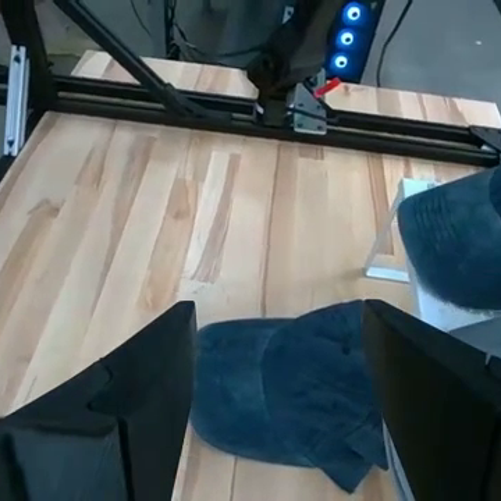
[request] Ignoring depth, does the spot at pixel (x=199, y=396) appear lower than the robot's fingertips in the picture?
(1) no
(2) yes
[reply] (2)
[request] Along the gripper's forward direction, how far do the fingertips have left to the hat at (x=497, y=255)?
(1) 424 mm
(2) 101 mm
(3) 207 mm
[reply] (3)
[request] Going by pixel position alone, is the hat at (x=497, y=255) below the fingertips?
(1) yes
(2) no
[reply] (2)
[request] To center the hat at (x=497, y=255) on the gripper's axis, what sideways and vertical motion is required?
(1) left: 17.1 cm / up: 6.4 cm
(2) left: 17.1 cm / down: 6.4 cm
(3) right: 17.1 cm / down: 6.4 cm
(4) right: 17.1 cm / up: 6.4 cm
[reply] (3)
